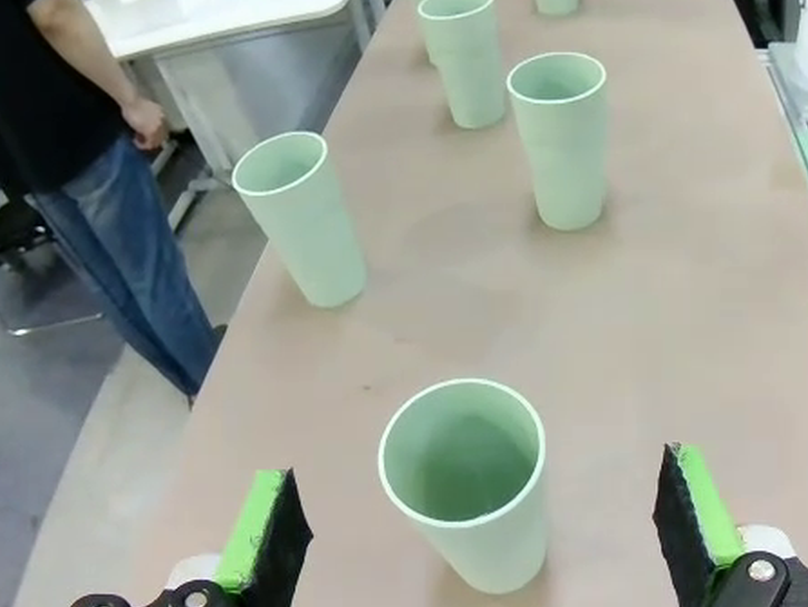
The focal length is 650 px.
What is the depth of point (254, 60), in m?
2.403
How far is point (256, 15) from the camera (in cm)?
130.3
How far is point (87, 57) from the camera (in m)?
1.005
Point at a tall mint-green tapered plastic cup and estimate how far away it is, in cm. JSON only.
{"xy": [310, 231], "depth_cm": 57.0}
